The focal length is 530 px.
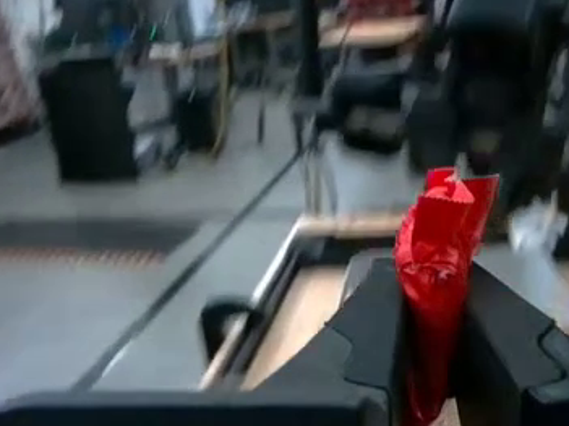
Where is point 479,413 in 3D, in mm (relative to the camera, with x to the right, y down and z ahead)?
(30, 31, 79)

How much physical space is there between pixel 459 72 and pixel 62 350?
2222 millimetres

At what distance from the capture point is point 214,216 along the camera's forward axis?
3279 mm

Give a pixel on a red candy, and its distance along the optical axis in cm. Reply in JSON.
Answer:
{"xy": [433, 274], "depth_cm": 8.5}

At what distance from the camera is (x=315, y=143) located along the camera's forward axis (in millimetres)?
1128

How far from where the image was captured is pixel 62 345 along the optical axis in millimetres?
2238

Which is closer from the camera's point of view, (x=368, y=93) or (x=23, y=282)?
(x=368, y=93)

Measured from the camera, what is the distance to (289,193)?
11.329 feet

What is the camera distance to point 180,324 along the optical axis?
2240mm

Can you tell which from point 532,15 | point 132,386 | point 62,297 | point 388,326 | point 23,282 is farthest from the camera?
point 23,282

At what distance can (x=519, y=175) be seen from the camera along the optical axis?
259mm

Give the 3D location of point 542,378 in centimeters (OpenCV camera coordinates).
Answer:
(3.0, 1.9, 5.7)

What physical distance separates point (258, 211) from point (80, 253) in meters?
0.985

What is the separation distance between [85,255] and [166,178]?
121.7 centimetres

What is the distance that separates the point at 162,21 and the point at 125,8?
34.6 cm

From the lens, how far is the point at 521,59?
0.251 meters

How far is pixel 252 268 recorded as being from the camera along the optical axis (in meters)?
2.606

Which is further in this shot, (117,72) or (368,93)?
(117,72)
